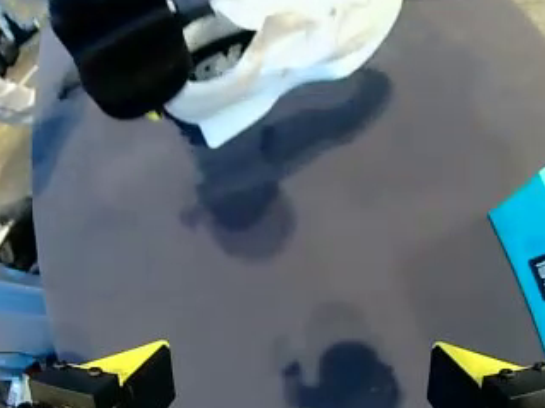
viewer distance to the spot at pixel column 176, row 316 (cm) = 43
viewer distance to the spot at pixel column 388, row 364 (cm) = 37
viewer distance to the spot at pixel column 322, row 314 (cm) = 41
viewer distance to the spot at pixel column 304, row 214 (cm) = 45
